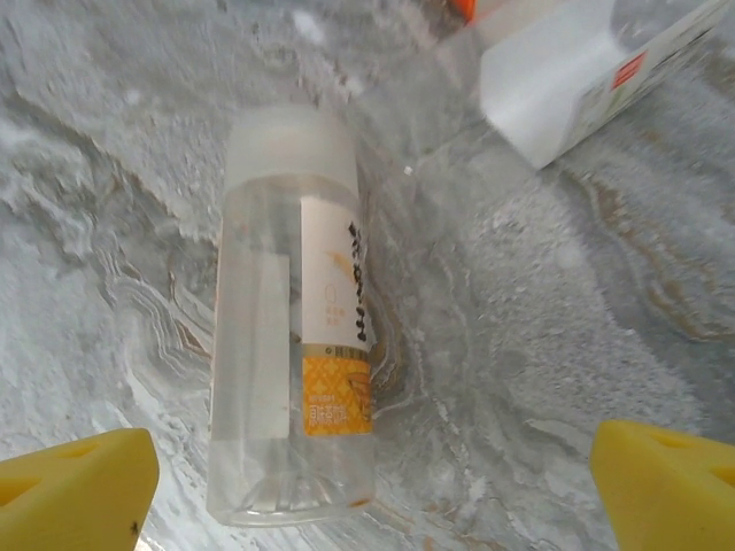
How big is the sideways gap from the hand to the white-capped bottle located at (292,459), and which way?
Left by 2.4 centimetres
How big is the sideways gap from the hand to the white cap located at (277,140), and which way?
Left by 3.7 centimetres
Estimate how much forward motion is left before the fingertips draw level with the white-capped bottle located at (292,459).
3.1 centimetres
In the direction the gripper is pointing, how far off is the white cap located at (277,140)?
11.6 centimetres
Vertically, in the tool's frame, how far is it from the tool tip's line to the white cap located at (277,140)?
Up by 4.4 centimetres
